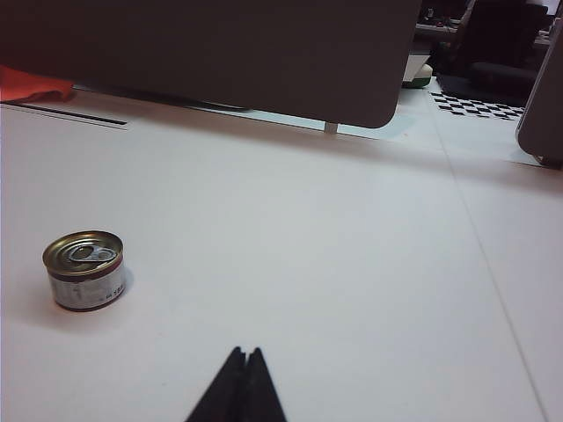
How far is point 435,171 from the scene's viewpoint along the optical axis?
0.632 meters

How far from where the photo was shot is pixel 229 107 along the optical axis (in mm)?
798

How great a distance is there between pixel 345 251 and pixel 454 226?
162mm

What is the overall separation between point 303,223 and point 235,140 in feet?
0.851

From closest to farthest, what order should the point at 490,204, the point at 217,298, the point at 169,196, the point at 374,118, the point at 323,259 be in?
the point at 217,298, the point at 323,259, the point at 169,196, the point at 490,204, the point at 374,118

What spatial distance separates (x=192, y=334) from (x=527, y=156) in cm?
71.1

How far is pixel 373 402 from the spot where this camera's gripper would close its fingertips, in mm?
206

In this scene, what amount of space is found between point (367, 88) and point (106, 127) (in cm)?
43.0

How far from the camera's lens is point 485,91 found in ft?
3.814

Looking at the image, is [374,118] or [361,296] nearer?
[361,296]

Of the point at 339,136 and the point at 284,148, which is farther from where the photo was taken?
the point at 339,136

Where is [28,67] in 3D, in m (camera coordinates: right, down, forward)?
(-0.494, -0.273, 0.767)

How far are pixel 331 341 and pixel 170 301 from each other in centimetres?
13.3

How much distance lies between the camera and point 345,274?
0.382 meters

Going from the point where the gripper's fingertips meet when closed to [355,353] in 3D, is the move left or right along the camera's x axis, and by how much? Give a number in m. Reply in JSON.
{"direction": "right", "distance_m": 0.061}

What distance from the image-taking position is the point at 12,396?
242 millimetres

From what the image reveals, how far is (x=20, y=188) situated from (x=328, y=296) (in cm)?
36.3

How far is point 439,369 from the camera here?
29.7 centimetres

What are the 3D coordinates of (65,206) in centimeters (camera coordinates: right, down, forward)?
(-23.6, -0.4, 43.0)

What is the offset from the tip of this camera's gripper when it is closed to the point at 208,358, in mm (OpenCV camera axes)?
(-46, 68, 187)

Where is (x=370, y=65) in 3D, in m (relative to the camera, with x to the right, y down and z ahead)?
(0.137, -0.235, 0.654)

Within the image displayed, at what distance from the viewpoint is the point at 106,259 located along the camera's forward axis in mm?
302

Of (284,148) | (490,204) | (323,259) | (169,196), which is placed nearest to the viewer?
(323,259)

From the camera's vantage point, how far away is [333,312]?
337 millimetres

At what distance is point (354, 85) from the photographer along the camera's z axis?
675 mm

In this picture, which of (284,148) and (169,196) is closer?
(169,196)

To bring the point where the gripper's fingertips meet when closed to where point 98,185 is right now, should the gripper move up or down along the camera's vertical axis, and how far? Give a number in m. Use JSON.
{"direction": "up", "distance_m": 0.065}
